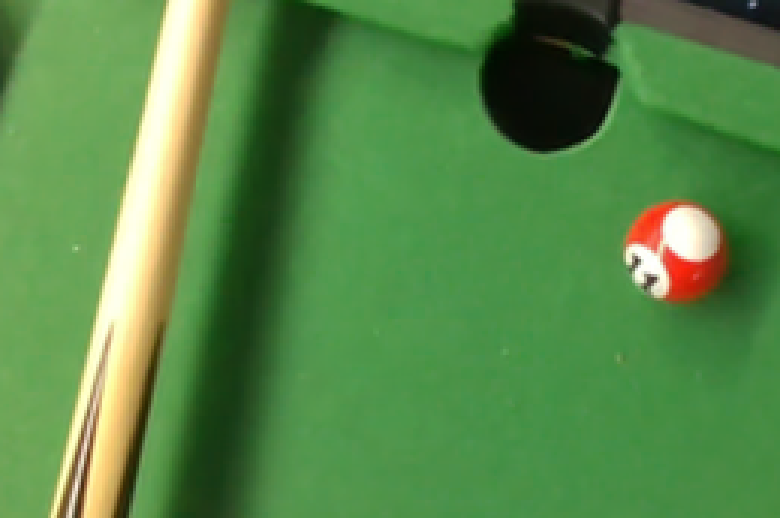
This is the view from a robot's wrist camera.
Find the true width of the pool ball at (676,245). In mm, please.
24
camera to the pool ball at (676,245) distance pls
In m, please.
0.321
